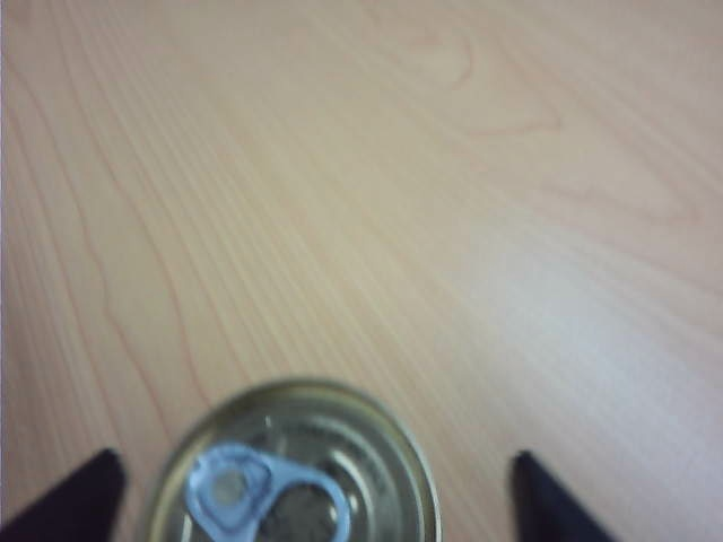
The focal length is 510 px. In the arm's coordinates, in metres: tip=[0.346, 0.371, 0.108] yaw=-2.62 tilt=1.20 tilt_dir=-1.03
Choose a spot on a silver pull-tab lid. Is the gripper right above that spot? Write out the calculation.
Silver pull-tab lid: at (299, 475)
Spot straight below the gripper: (339, 519)
Error right in the picture ≈ -0.011 m
Error up in the picture ≈ 0.010 m
Picture right, in the arm's axes = (cos(yaw), sin(yaw)) = (cos(-2.62), sin(-2.62)) = (-0.867, -0.498)
Picture up, in the arm's axes = (-sin(yaw), cos(yaw)) = (0.498, -0.867)
Move = error right × picture right + error up × picture up = -0.011 × (-0.867, -0.498) + 0.010 × (0.498, -0.867) = (0.015, -0.003) m
Target = tip + move = (0.346, 0.371) + (0.015, -0.003) = (0.361, 0.368) m
Distance to move = √(0.015² + (-0.003)²) = 0.015 m
Lined up (within 0.02 m)? 0.015 < 0.02, so yes
